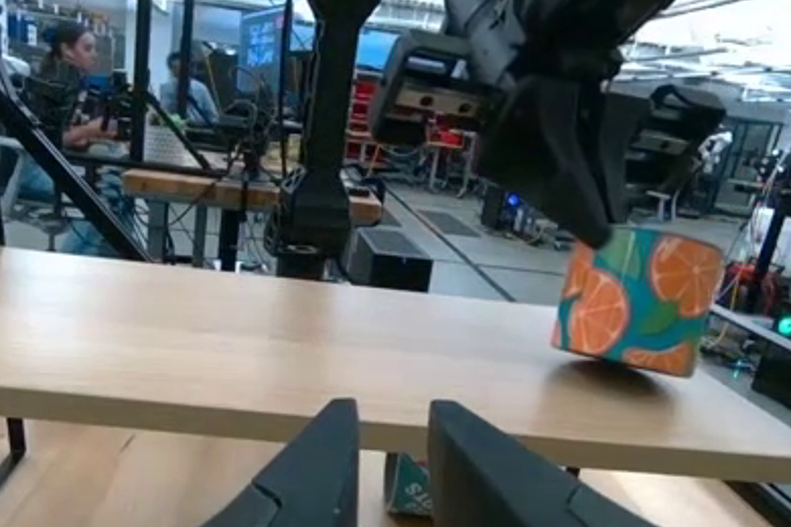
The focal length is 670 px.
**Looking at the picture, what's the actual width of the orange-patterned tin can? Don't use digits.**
Six centimetres

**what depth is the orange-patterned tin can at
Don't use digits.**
Twenty-nine centimetres

